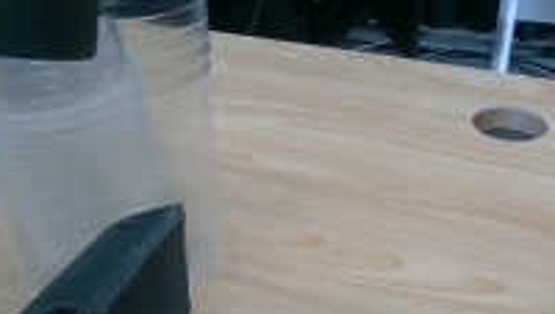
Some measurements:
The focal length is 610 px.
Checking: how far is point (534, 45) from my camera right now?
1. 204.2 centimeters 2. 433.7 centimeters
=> 1
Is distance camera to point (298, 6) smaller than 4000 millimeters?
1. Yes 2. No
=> 1
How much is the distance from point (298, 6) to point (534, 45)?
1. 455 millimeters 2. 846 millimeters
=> 2
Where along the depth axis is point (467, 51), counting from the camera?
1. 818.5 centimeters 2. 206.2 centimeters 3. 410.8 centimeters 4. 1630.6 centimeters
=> 2
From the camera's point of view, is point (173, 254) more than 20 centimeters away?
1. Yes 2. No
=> 2
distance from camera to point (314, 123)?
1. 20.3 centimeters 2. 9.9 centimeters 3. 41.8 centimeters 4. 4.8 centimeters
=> 3
